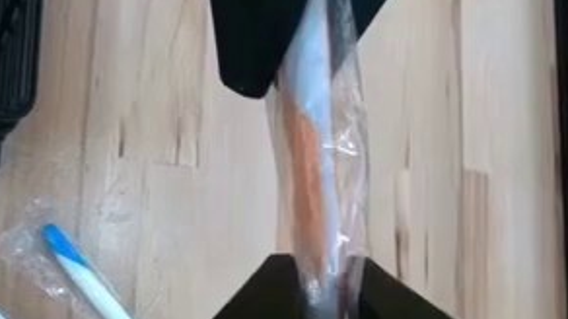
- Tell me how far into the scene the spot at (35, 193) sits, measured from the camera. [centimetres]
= 25.6
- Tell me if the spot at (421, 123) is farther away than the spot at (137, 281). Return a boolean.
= True
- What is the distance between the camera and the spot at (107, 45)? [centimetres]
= 28.2
